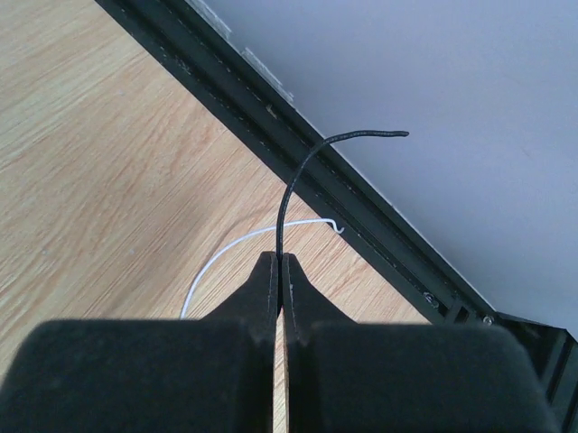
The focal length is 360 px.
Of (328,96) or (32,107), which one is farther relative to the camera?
(328,96)

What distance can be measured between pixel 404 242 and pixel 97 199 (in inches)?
8.86

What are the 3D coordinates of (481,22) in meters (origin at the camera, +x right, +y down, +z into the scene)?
(0.087, -0.090, 0.160)

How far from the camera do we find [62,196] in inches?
7.14

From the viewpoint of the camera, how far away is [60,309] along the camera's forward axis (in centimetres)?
17.5

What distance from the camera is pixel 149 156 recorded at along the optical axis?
0.200 m

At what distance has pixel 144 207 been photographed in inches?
7.71

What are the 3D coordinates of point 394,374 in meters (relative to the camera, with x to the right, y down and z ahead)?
(0.009, 0.014, 0.031)

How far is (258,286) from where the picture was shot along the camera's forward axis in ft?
0.335

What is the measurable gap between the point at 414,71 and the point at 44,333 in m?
0.215

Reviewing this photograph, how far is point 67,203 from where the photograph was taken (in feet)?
0.597

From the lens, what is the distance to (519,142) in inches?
7.71

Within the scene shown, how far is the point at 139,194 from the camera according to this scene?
0.642 ft

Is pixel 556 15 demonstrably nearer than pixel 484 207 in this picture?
Yes

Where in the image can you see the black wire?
(291,180)

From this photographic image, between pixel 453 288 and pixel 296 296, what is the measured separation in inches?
10.13

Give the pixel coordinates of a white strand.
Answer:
[237,241]

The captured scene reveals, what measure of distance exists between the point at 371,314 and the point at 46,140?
8.61 inches

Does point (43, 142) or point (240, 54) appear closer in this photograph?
point (43, 142)
